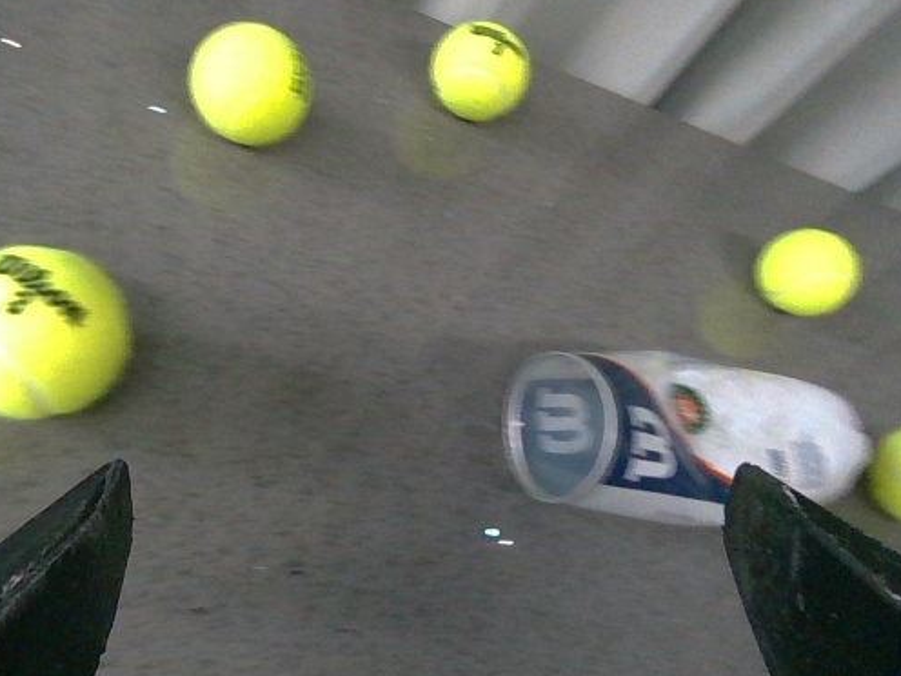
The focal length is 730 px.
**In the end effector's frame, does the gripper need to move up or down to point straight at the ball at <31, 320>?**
down

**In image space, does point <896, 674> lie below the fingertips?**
yes

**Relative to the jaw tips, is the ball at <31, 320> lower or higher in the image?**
higher

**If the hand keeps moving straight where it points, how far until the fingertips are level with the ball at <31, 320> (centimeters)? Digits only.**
14.9

